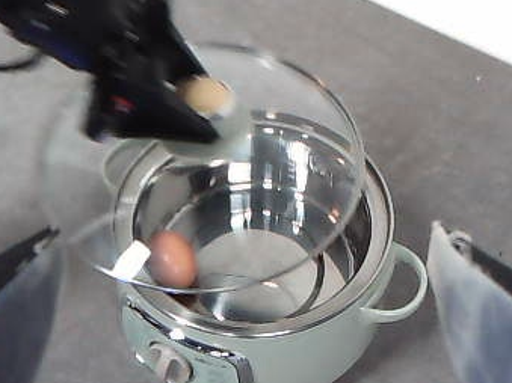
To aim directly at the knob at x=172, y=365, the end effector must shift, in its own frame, down.
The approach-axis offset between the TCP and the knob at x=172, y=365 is 0.295 metres.
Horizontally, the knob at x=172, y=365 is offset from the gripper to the left.
